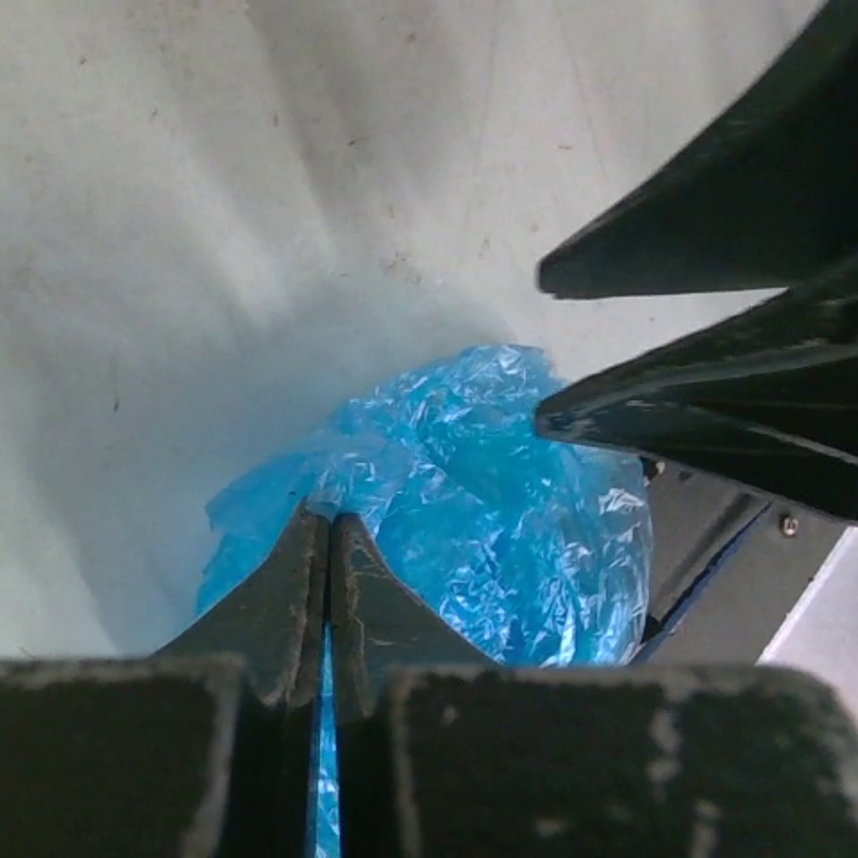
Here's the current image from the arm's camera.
* **jaw tips to the blue trash bag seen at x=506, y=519 forward along the gripper's pointing direction:** 1.0 inches
* **lateral correction for the blue trash bag:** Right: 1.7 inches
